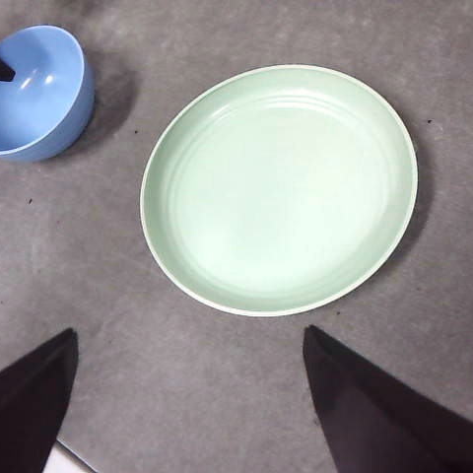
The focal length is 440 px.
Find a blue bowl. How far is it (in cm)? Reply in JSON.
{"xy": [26, 118], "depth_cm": 45.7}
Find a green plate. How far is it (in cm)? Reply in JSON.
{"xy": [279, 187], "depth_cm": 34.8}
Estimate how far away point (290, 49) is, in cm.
39.3
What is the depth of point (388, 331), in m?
0.292
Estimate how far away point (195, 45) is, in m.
0.430
